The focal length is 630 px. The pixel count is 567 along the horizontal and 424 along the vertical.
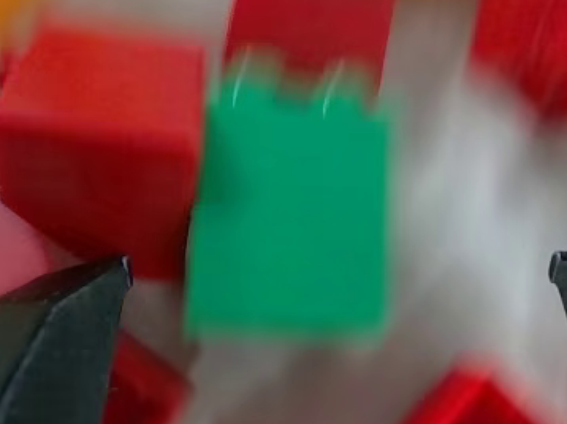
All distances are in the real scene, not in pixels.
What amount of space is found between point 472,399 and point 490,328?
0.92 inches

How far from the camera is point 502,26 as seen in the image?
0.388ft

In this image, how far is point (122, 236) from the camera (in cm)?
9.9

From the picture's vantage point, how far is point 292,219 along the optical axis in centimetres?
9.8

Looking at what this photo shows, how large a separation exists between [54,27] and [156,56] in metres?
0.015

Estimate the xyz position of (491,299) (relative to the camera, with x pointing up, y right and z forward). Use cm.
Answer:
(-1.8, 4.3, 12.6)

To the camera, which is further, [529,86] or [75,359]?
[529,86]

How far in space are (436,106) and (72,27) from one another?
0.243 ft

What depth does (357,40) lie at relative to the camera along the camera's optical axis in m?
0.115

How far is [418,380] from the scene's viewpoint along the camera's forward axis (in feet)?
0.396

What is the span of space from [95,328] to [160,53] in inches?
1.61

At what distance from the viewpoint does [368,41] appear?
115 millimetres

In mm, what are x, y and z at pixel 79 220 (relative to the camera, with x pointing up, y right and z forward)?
(-1, -30, 95)

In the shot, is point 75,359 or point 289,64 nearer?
point 75,359

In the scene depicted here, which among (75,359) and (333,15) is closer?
(75,359)

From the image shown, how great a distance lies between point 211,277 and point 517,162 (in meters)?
0.074

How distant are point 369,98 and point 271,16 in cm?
2.6

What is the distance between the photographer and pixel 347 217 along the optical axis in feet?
0.326

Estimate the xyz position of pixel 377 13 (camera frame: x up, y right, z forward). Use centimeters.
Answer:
(3.7, 1.8, 11.6)

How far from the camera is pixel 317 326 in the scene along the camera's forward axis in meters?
0.096

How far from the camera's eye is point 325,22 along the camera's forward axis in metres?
0.114
